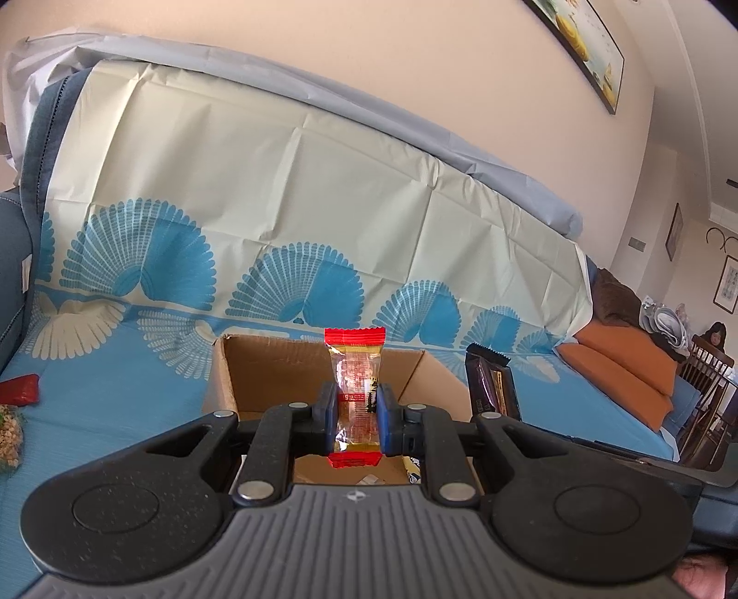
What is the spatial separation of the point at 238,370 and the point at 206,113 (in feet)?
1.354

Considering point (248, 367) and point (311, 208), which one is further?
point (311, 208)

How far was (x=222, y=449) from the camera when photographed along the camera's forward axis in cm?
7.8

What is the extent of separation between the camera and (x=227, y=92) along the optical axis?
46.1 cm

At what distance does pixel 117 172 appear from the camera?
0.394 meters

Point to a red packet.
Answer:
(19, 389)

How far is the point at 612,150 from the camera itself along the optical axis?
126.6cm

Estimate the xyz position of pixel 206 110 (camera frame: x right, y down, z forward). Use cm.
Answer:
(-24.5, -31.9, 45.0)

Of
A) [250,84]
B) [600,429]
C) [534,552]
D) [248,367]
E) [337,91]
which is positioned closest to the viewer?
[534,552]

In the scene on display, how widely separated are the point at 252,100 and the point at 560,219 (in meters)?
1.068

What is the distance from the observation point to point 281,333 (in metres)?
0.608

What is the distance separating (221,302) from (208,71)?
0.402 m

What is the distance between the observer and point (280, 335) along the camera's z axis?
0.607 m

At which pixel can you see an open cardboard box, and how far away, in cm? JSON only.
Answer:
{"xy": [277, 368], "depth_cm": 36.5}

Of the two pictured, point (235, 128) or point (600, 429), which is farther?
point (600, 429)

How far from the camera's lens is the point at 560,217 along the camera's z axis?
3.444 ft

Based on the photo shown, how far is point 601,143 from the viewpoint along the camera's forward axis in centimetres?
120.0

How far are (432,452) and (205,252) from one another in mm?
524

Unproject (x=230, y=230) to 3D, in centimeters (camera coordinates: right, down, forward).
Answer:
(-20.8, -12.7, 52.5)
